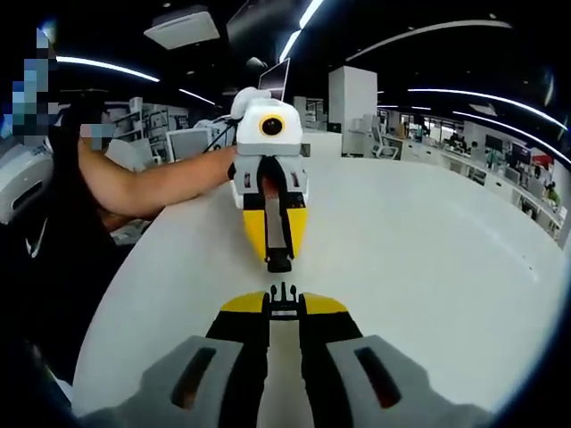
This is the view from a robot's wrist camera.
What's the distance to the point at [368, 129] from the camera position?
approximately 3.38 m
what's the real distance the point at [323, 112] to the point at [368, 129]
approximately 2.29 m
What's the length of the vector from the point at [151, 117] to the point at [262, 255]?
approximately 6.23 m
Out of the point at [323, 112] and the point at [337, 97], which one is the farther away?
the point at [323, 112]
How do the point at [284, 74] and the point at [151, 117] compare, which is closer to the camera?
the point at [284, 74]
